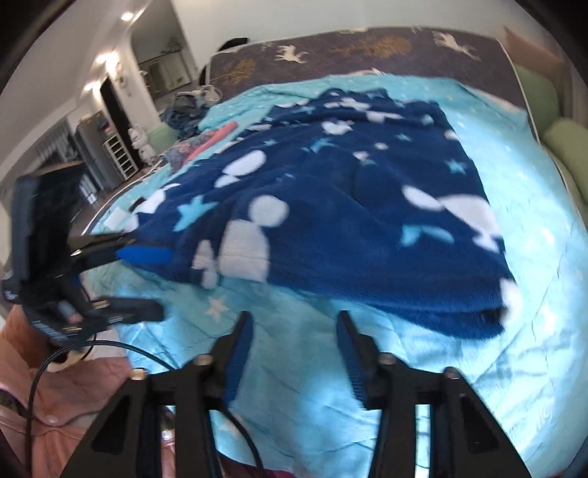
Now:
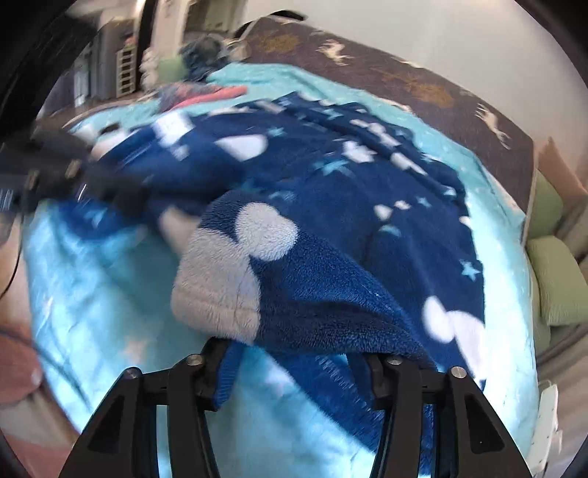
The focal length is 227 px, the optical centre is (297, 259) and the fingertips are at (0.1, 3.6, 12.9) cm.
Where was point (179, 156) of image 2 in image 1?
[203, 192]
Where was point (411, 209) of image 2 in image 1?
[393, 146]
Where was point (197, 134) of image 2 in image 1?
[211, 171]
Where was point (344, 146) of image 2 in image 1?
[324, 128]
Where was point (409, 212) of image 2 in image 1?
[390, 149]
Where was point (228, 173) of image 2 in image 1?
[243, 184]
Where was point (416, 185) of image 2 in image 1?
[396, 128]
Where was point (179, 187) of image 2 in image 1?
[210, 209]
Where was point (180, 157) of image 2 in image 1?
[204, 192]
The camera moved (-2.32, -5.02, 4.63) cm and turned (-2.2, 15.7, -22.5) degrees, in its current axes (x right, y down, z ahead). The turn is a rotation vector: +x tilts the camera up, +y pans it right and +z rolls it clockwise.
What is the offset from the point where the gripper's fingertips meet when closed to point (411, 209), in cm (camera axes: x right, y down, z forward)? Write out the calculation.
In image 1: (393, 146)
Lens distortion: too large to triangulate
Depth ≈ 20.2 cm
Right of the camera ≈ 11.4 cm
Down from the camera ≈ -5.0 cm
From the fingertips = (right, down, depth) - fingertips = (11.4, -5.0, 20.2) - (0.1, 3.6, 12.9) = (11.3, -8.6, 7.3) cm
Would closing now pinch that exact spot? no
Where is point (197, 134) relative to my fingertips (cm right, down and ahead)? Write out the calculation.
In image 1: (211, 171)
Lens distortion: too large to triangulate
Depth ≈ 14.9 cm
Right of the camera ≈ -8.0 cm
Down from the camera ≈ -10.0 cm
From the fingertips = (right, down, depth) - fingertips = (-8.0, -10.0, 14.9) - (0.1, 3.6, 12.9) = (-8.1, -13.6, 2.0) cm
Would closing now pinch that exact spot? no
